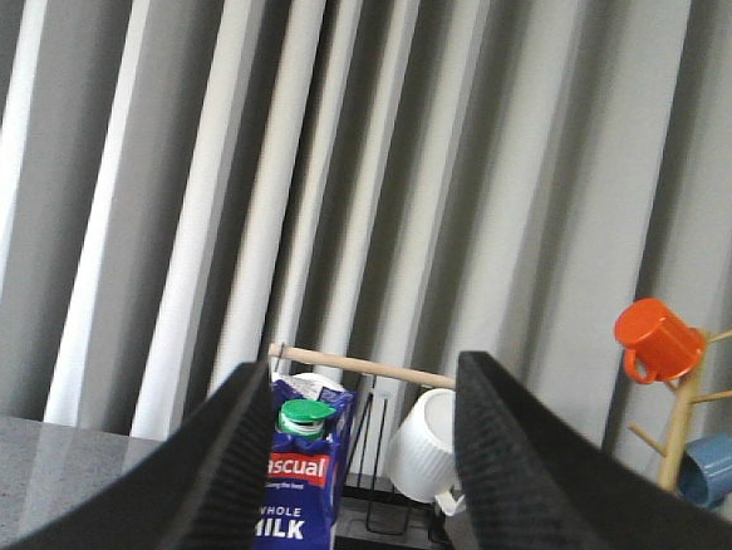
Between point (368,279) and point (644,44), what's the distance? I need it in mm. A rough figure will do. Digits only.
500
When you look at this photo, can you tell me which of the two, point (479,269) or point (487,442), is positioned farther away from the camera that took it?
point (479,269)
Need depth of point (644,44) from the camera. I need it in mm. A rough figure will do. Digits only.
835
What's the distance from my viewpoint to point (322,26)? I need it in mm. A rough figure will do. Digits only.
810
